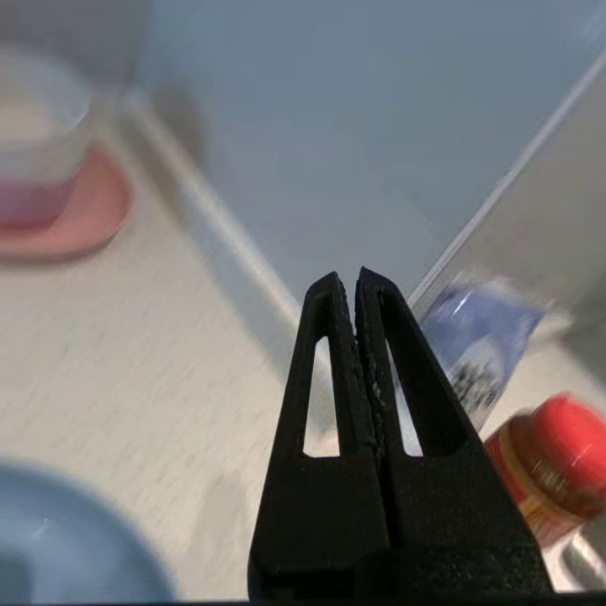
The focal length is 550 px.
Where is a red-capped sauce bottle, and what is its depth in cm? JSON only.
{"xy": [558, 463], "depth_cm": 36.8}
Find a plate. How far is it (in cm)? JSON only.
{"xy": [69, 523], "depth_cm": 28.3}
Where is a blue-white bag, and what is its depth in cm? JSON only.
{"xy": [474, 344], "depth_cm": 40.5}
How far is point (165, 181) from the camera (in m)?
0.541
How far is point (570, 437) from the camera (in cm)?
37.1
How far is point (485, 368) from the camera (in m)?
0.410
